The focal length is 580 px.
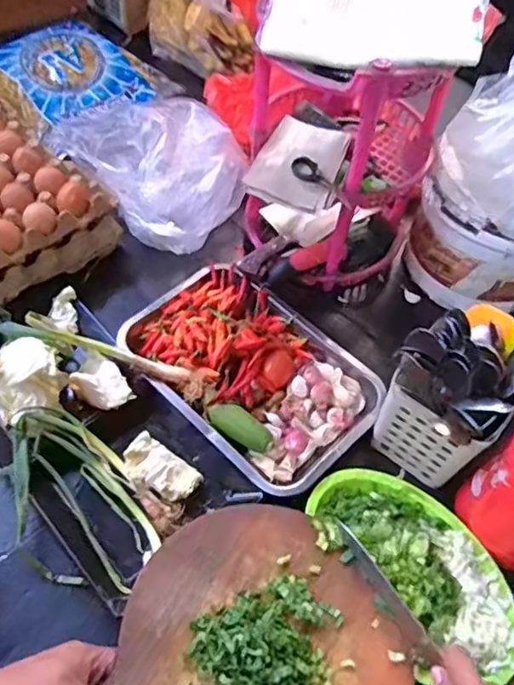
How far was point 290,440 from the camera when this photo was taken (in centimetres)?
66.2

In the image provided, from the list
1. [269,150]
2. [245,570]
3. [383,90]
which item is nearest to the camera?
[245,570]

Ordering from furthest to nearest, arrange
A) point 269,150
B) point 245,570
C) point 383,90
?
point 269,150
point 383,90
point 245,570

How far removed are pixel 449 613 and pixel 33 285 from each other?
62.3 cm

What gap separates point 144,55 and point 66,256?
0.567 m

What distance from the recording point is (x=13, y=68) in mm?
930

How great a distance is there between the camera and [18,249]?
2.319 feet

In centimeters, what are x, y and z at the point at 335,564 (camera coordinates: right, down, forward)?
(7.7, 21.9, 55.9)

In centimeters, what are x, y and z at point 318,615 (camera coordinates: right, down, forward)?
(5.6, 25.0, 51.5)

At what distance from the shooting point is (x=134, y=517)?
604 millimetres

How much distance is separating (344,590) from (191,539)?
156mm

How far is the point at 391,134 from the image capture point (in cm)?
78.2

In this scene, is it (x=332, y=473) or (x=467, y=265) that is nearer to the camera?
(x=332, y=473)

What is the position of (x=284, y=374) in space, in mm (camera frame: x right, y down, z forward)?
(34, 41, 712)

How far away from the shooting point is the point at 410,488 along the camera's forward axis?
2.082ft

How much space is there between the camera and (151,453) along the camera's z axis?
2.019 ft

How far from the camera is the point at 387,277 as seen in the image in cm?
85.2

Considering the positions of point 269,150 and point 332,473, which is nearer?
point 332,473

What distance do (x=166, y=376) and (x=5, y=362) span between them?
185mm

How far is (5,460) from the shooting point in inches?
24.70

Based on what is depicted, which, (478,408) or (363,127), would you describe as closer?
(478,408)

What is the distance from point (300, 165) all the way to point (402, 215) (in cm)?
21.9
